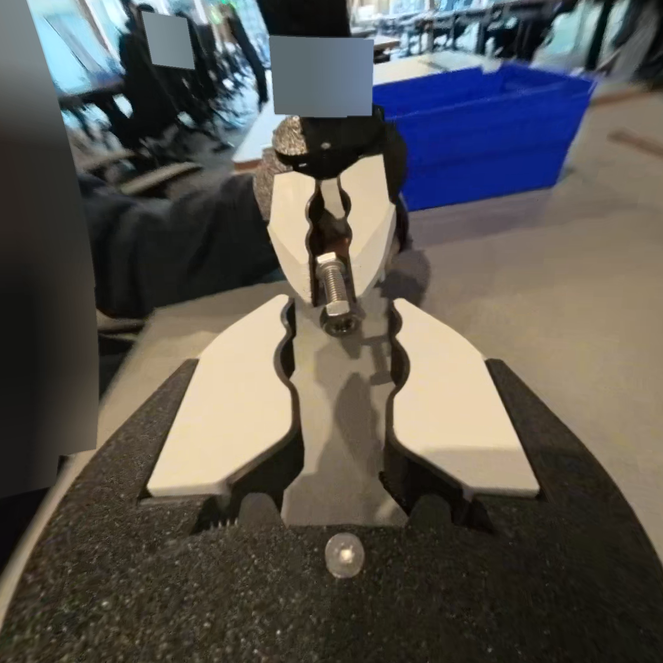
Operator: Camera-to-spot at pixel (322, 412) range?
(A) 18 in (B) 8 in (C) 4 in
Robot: B
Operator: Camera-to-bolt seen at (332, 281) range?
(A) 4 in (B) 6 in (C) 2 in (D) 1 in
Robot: B
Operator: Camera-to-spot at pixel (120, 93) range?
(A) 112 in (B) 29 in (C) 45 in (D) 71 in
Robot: A
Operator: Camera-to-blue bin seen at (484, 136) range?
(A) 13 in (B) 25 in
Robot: A
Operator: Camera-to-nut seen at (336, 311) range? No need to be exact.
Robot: 6 in.
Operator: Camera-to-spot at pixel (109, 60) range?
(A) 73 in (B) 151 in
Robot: B
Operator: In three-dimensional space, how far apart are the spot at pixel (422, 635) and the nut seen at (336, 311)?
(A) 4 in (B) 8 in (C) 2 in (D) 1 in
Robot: A
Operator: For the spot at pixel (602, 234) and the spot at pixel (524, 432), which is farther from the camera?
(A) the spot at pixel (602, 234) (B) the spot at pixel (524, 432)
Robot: A
